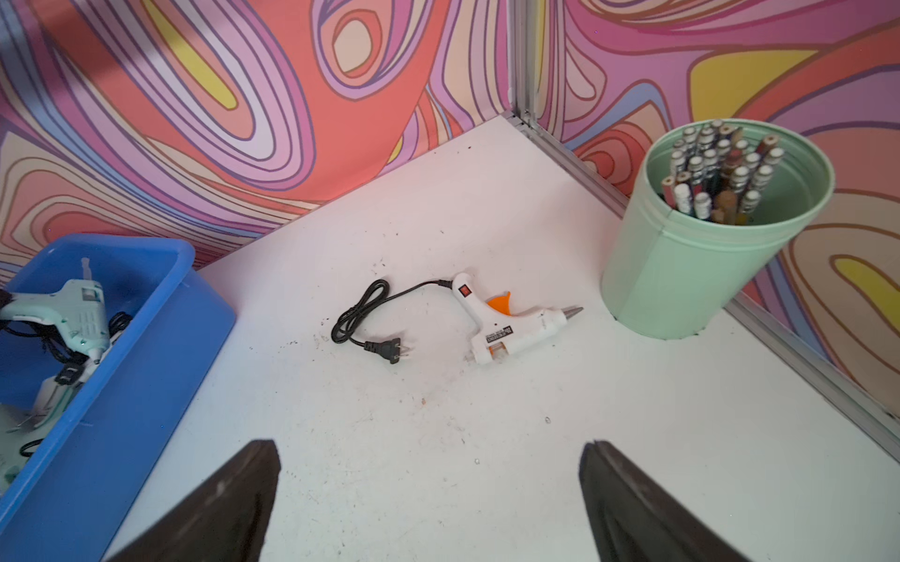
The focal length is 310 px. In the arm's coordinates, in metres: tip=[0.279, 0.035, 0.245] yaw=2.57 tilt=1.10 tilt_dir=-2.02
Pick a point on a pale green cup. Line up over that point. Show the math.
Pale green cup: pixel (682, 262)
Spot straight below the gripper: (496, 501)
Error right in the picture ≈ 0.159 m
Error up in the picture ≈ 0.131 m
Picture right, in the arm's axes = (cos(yaw), sin(yaw)) = (cos(2.57), sin(2.57)) = (-0.841, 0.541)
Picture up, in the arm's axes = (-sin(yaw), cos(yaw)) = (-0.541, -0.841)
Move = error right * picture right + error up * picture up = 0.159 * (-0.841, 0.541) + 0.131 * (-0.541, -0.841) = (-0.205, -0.024) m
New position = tip + move = (0.279, 0.035) + (-0.205, -0.024) = (0.074, 0.011) m
Length of the move = sqrt((-0.205)^2 + (-0.024)^2) = 0.206 m
Lined up to begin with (within 0.02 m)? 0.206 >= 0.02, so no
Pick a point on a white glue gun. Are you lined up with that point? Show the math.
White glue gun: pixel (507, 332)
Spot straight below the gripper: (496, 501)
Error right in the picture ≈ 0.030 m
Error up in the picture ≈ 0.143 m
Picture right, in the arm's axes = (cos(yaw), sin(yaw)) = (cos(2.57), sin(2.57)) = (-0.841, 0.541)
Picture up, in the arm's axes = (-sin(yaw), cos(yaw)) = (-0.541, -0.841)
Move = error right * picture right + error up * picture up = 0.030 * (-0.841, 0.541) + 0.143 * (-0.541, -0.841) = (-0.103, -0.104) m
New position = tip + move = (0.279, 0.035) + (-0.103, -0.104) = (0.176, -0.069) m
Length of the move = sqrt((-0.103)^2 + (-0.104)^2) = 0.146 m
Lined up (within 0.02 m)? 0.146 >= 0.02, so no
